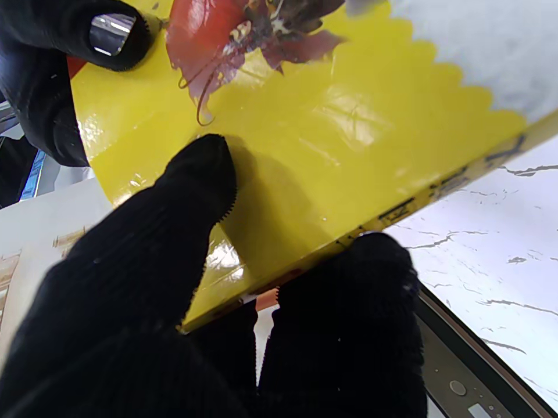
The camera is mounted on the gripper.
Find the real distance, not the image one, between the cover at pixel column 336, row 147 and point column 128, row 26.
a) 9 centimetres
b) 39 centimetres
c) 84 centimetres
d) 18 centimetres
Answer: a
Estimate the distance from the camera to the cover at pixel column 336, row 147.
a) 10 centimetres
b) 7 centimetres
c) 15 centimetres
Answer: a
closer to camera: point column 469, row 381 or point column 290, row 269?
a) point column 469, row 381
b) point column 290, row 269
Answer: b
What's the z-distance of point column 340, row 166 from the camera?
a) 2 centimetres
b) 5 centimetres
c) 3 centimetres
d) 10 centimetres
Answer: d
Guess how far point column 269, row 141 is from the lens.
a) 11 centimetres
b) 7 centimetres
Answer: a
